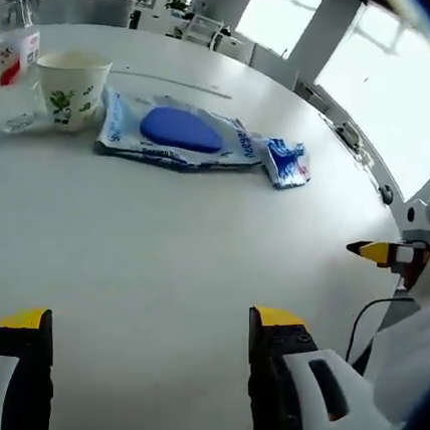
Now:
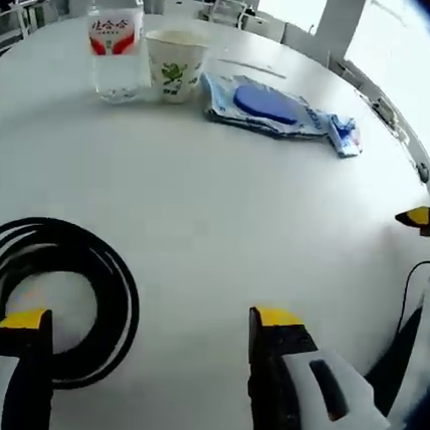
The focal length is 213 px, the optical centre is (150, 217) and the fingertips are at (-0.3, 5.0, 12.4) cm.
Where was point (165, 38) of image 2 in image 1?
[53, 63]
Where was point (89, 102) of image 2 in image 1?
out of view
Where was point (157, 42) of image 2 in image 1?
[44, 68]
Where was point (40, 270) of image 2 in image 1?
out of view
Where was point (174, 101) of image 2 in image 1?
[67, 131]
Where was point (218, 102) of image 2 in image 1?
[112, 132]
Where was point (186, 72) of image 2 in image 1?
[73, 99]
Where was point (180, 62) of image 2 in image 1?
[66, 89]
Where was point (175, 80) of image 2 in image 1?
[63, 109]
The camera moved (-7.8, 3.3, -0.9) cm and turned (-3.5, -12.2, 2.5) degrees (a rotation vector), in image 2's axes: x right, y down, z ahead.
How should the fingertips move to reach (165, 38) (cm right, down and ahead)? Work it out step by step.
Same point in image 1: (53, 63)
Lens distortion: too large to triangulate
Estimated depth ≈ 18.0 cm
Right of the camera ≈ 1.7 cm
Down from the camera ≈ -20.7 cm
Offset = (right, down, depth) − fingertips = (1.7, -20.7, 18.0) − (-0.3, 5.0, 12.4) = (2.0, -25.7, 5.6) cm
Is that point where the fingertips would close? no
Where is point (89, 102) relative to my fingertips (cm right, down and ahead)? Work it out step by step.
Same point in image 1: out of view, so can't triangulate
Estimated depth ≈ 22.0 cm
Right of the camera ≈ -7.3 cm
Down from the camera ≈ -13.7 cm
Offset = (right, down, depth) − fingertips = (-7.3, -13.7, 22.0) − (-0.3, 5.0, 12.4) = (-7.0, -18.7, 9.6) cm
Is that point where the fingertips would close? no
